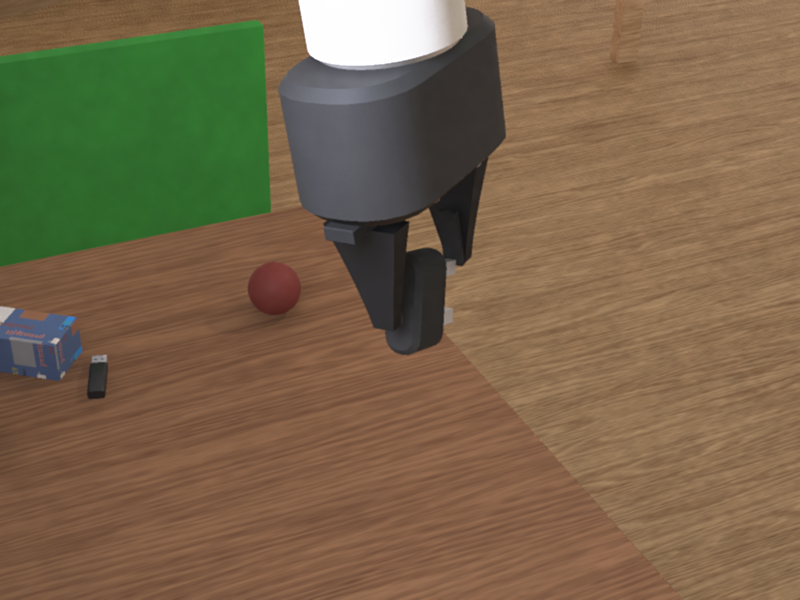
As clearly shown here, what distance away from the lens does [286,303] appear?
1.106 meters

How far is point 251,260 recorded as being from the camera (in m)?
1.207

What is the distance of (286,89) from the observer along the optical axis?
1.562ft

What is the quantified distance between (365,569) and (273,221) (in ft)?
1.616

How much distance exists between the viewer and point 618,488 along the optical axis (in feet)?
7.839

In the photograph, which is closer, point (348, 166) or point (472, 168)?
point (348, 166)

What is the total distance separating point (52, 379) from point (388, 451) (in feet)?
0.933

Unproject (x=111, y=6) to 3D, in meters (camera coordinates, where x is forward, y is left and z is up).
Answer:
(4.542, 1.017, 1.034)

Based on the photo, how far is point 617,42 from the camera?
4132 millimetres

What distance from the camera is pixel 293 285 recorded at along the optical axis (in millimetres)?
1106

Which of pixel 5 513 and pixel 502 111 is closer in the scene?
pixel 502 111

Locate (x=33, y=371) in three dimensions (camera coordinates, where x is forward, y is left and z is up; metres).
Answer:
(1.039, 0.296, -0.058)

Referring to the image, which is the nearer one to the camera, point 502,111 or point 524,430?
point 502,111

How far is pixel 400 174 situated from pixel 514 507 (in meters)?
0.493

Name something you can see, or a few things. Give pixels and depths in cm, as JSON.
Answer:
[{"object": "charger", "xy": [422, 302], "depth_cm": 53.5}, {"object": "USB stick", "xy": [97, 377], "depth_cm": 103.1}]

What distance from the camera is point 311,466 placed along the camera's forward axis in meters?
0.955

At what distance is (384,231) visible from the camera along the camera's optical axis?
49.5cm

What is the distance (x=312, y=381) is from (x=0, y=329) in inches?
10.02
